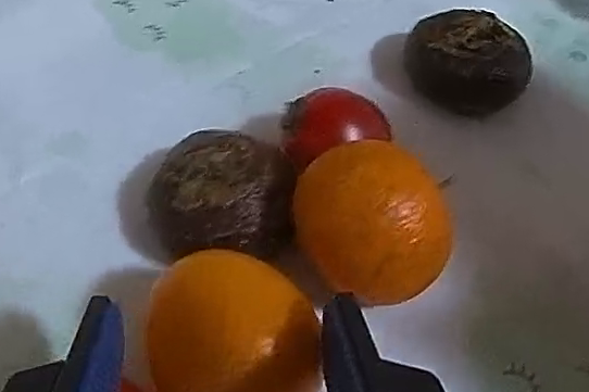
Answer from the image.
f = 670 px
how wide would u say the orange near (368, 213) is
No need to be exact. 0.03 meters.
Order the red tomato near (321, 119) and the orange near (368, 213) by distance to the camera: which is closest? The orange.
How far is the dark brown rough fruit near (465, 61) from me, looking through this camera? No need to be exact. 0.19 meters.
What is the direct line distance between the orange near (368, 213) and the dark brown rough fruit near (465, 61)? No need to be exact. 0.08 meters.
